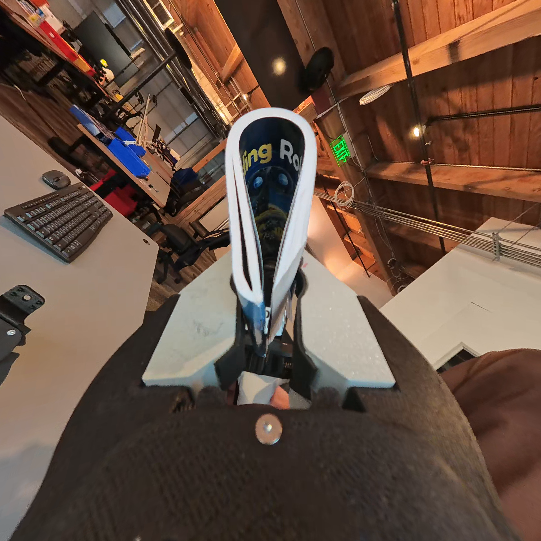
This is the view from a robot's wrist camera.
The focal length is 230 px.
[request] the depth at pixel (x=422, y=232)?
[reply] 12.2 ft.
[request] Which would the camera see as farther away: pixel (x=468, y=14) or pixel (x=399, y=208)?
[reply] Pixel (x=399, y=208).
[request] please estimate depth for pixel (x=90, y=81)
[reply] 12.6 ft.
